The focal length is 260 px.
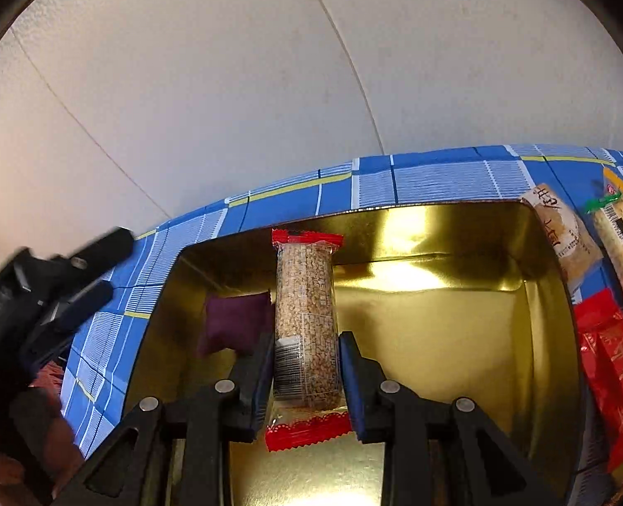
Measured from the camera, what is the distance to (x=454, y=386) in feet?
0.362

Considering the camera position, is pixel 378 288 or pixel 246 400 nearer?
pixel 246 400

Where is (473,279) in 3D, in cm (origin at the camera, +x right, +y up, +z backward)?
(10.7, -1.6, -14.2)

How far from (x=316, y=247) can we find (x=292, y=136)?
19.0cm

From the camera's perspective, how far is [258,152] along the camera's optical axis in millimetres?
292

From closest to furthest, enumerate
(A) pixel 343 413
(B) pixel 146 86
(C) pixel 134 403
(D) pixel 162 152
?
(A) pixel 343 413, (C) pixel 134 403, (B) pixel 146 86, (D) pixel 162 152

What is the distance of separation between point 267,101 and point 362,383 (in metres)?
0.271

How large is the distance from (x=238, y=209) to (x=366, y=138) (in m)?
0.179

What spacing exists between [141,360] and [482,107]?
16.26 inches

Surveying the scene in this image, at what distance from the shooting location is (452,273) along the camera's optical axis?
0.494 feet

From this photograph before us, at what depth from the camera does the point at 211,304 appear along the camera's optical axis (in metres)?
0.196

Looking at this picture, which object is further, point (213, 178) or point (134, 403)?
point (213, 178)

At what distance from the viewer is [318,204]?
0.249 metres

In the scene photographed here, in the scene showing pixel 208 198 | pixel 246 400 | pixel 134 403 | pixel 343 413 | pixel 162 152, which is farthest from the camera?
pixel 208 198

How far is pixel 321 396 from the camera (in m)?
0.092

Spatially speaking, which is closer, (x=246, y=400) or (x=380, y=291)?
(x=246, y=400)

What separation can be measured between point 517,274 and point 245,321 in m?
0.196

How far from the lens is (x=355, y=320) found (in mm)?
163

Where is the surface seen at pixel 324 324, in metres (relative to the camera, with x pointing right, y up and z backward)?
(0.006, -0.031, -0.107)

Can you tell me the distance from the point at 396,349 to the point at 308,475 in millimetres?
97

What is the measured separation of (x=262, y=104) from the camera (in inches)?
9.46

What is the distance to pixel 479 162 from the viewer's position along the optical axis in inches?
7.51

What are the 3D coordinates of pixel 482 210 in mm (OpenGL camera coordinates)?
(100, 26, -123)
